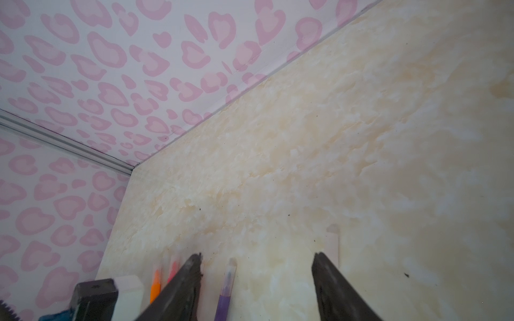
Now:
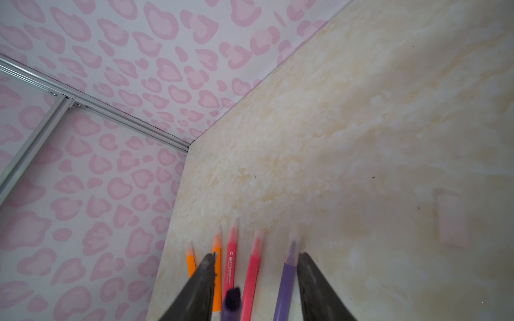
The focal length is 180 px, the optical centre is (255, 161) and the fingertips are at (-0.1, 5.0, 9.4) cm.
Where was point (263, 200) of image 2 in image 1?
[205, 232]
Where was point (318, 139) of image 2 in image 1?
[253, 178]
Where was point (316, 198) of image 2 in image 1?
[248, 231]
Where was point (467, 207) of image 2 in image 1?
[339, 241]
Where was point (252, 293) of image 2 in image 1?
out of view
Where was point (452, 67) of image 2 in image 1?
[336, 137]
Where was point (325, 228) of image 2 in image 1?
[254, 259]
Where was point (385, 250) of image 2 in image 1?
[293, 275]
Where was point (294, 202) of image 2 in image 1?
[232, 235]
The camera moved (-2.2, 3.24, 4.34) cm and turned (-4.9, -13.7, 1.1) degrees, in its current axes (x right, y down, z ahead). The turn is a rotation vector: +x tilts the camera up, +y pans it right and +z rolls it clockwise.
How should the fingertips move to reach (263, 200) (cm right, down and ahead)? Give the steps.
In image 1: (205, 232)
Lens distortion: small, but non-square pixels can throw off triangulation
Depth: about 31.7 cm
Right of the camera: about 1.3 cm
Down from the camera: about 6.5 cm
From the fingertips = (right, down, depth) - fingertips = (1.3, 6.5, 31.7) - (-0.1, 5.0, 9.4) = (1.4, 1.5, 22.3) cm
Would the fingertips close on that exact spot? no
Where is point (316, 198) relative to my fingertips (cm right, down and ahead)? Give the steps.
In image 1: (248, 231)
Lens distortion: small
Corrected for the turn = (248, 231) rotated by (4.9, 13.7, -1.1) degrees = (292, 215)
Disparity in x = 292 - 316 = -24 px
Pixels from centre = 292 - 255 = 37 px
Depth = (focal length * move right - pixels from centre * move ahead) / disparity = (180 * (-2.2) - 37 * 4.34) / (-24) = (-396 - 160.58) / (-24) = -556.58 / (-24) = 23.2 cm
Right of the camera: about 7.8 cm
Down from the camera: about 4.5 cm
From the fingertips = (right, down, depth) - fingertips = (7.8, 4.5, 23.2) - (-0.1, 5.0, 9.4) = (7.9, -0.5, 13.8) cm
Would the fingertips close on that exact spot? no
